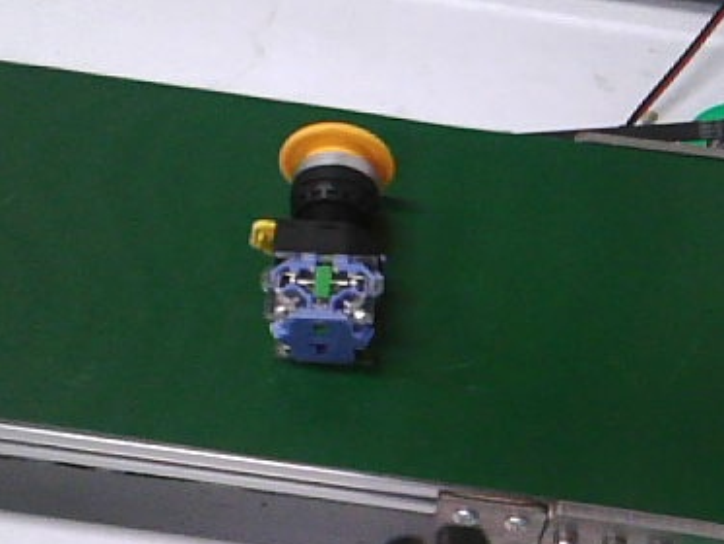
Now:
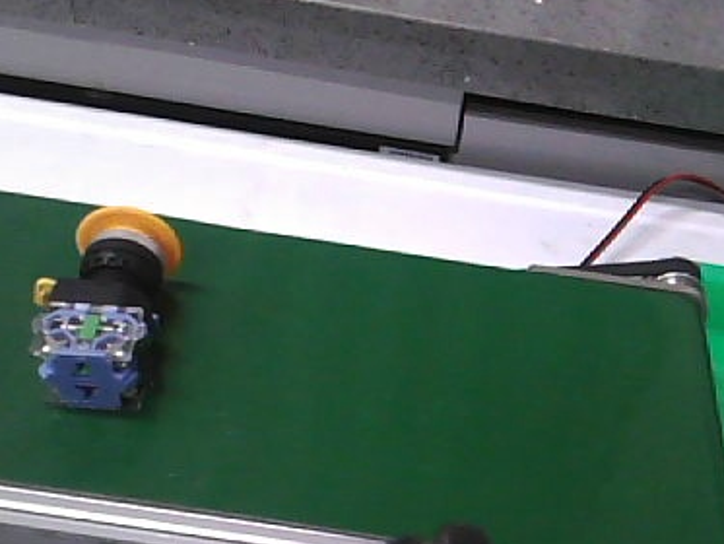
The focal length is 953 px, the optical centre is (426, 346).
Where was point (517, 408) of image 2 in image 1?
[559, 318]
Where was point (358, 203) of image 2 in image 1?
[386, 31]
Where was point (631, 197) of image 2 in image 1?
[705, 12]
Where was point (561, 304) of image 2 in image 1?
[615, 181]
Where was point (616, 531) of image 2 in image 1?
[664, 467]
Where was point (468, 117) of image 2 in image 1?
out of view
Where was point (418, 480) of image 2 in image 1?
[447, 409]
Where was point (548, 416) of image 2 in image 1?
[594, 327]
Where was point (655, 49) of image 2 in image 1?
out of view
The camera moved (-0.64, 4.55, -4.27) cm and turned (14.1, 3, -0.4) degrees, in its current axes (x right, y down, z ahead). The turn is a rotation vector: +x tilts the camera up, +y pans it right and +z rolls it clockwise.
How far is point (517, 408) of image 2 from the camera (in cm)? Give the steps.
Same point in image 1: (559, 318)
Lens distortion: small
Corrected for the turn = (559, 318) rotated by (-14.1, -3, 0.4) degrees = (510, 556)
Shift in y = 556 - 408 = 148 px
Pixels from centre = 556 - 346 = 210 px
Depth = (focal length * move down - pixels from centre * move ahead) / shift = (953 * 4.55 - 210 * (-4.27)) / 148 = (4336.15 - (-896.7)) / 148 = 5232.85 / 148 = 35.4 cm
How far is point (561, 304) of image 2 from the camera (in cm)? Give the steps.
Same point in image 1: (615, 181)
Lens distortion: small
Corrected for the turn = (615, 181) rotated by (-14.1, -3, 0.4) degrees = (562, 419)
Shift in y = 419 - 304 = 115 px
Pixels from centre = 419 - 346 = 73 px
Depth = (focal length * move down - pixels from centre * move ahead) / shift = (953 * 4.55 - 73 * (-4.27)) / 115 = (4336.15 - (-311.71)) / 115 = 4647.86 / 115 = 40.4 cm
